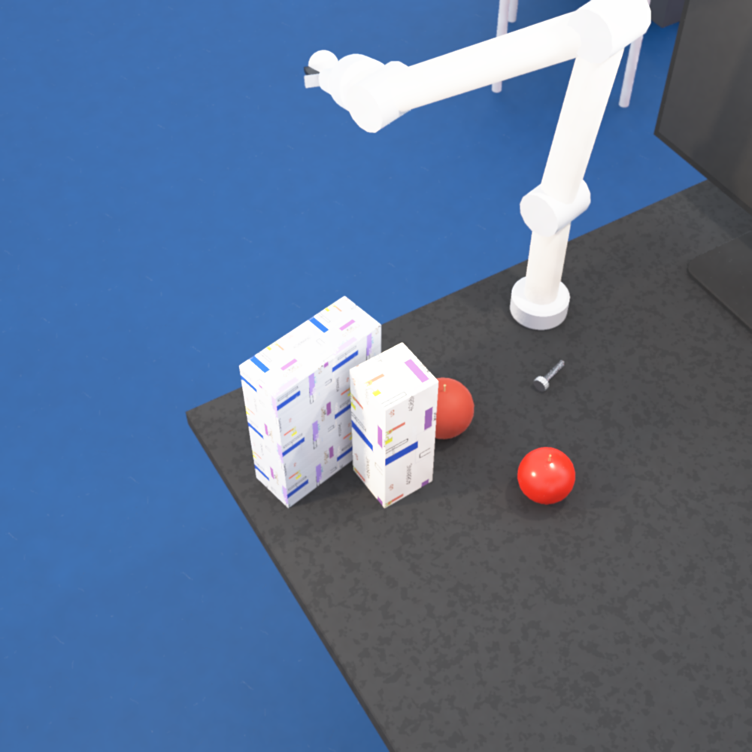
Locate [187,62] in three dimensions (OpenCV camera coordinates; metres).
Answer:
(-0.583, -0.970, 3.439)

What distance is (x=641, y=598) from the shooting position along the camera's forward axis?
1257mm

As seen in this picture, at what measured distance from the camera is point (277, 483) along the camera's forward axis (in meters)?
1.32

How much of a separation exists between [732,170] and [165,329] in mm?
1575

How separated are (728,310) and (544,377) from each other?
0.30 m

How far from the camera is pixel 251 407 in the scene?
1242 mm

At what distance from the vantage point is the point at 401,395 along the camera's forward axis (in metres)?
1.20

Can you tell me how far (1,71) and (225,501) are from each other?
5.836 feet

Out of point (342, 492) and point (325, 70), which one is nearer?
point (342, 492)

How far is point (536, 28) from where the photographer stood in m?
1.19

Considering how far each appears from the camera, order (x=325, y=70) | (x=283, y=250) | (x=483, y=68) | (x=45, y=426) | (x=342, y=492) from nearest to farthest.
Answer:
(x=483, y=68) → (x=342, y=492) → (x=325, y=70) → (x=45, y=426) → (x=283, y=250)

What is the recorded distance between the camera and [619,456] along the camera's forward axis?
138.3 cm

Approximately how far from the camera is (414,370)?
1.22 metres

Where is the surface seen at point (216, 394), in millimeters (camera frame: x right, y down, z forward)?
(-372, 43, 2597)

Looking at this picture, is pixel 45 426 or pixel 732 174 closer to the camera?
pixel 732 174

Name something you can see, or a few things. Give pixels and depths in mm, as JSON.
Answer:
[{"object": "box", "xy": [393, 423], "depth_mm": 1216}]

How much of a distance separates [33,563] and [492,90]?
1.94m

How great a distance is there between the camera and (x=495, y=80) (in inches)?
48.60
